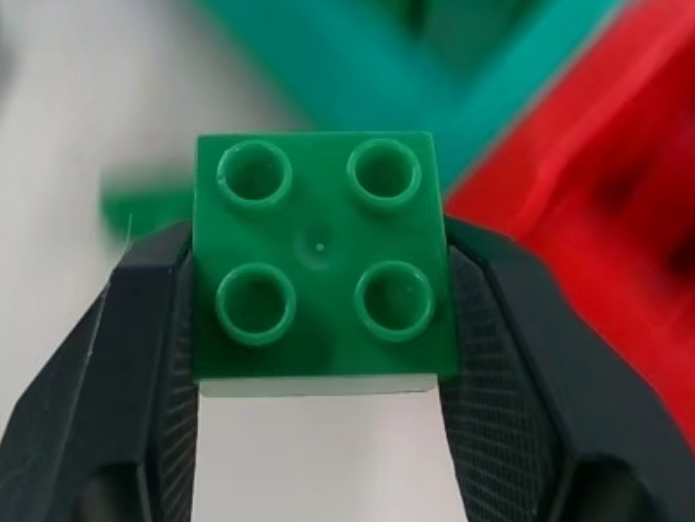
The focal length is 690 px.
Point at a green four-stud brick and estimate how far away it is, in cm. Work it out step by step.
Pixel: (322, 261)
Edge pixels: (194, 265), (446, 259)
Apparent size = sqrt((446 - 194)^2 + (265 - 259)^2) = 252 px
Actual size: about 3.2 cm
Depth = focal length * actual size / apparent size = 690 * 3.2 / 252 = 8.8 cm
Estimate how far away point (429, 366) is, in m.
0.081
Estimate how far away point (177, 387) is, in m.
0.068
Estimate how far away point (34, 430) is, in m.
0.061
